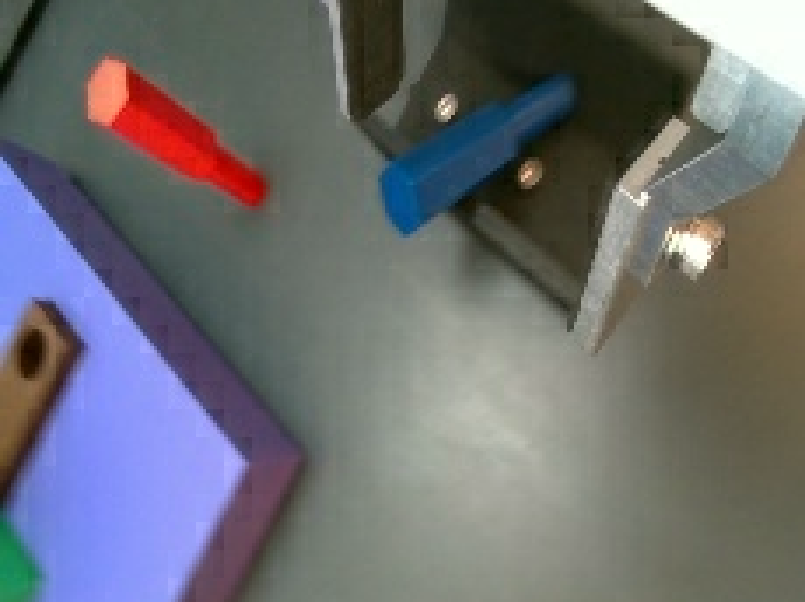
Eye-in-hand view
* **the red peg at (124, 103) major axis length:** 9.6 cm
* **true distance the red peg at (124, 103) to the purple board at (155, 481):** 12.4 cm
* **the purple board at (155, 481) z-depth:** 24.6 cm
